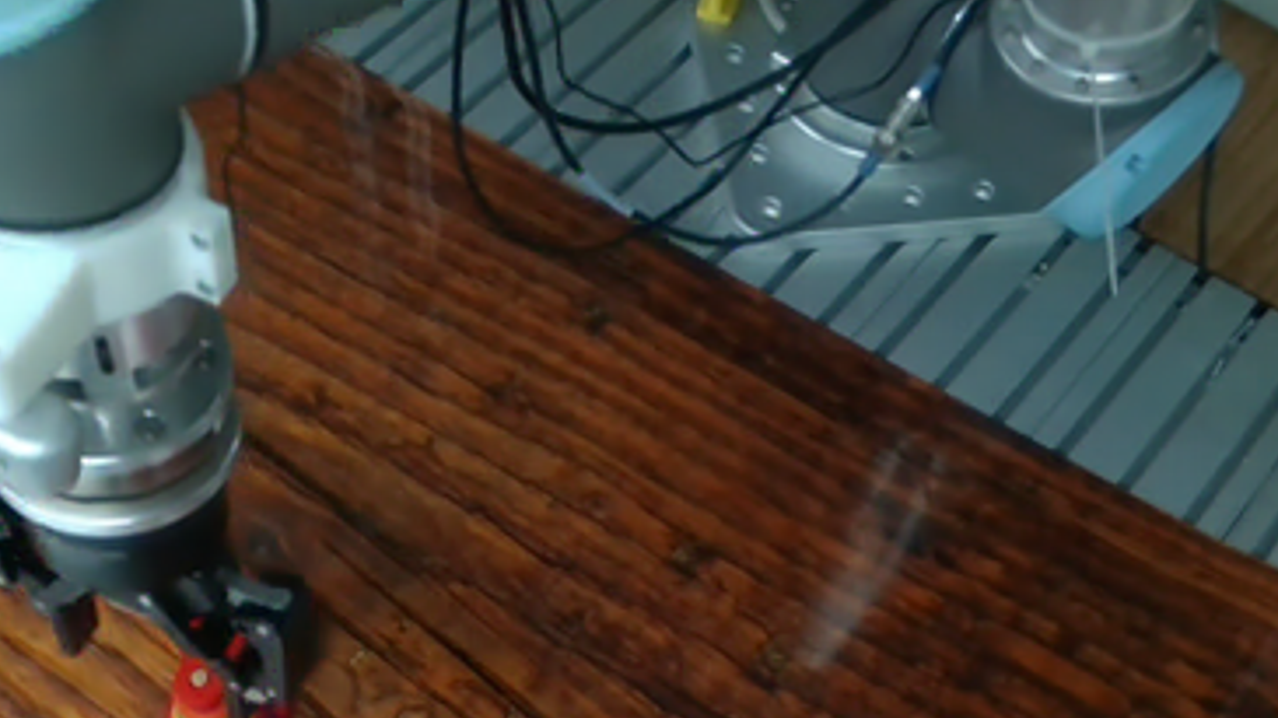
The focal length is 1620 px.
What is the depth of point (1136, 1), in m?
0.773
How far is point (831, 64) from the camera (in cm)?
97.6
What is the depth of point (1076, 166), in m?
0.872
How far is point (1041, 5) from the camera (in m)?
0.807
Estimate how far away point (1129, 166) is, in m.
0.853
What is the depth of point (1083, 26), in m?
0.797
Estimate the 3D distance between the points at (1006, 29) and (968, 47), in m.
0.047
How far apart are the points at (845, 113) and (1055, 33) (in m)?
0.197
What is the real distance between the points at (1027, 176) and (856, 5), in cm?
14.2
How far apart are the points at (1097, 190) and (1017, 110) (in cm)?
6.1
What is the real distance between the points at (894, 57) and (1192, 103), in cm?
17.2
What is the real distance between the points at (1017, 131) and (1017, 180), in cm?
3.8
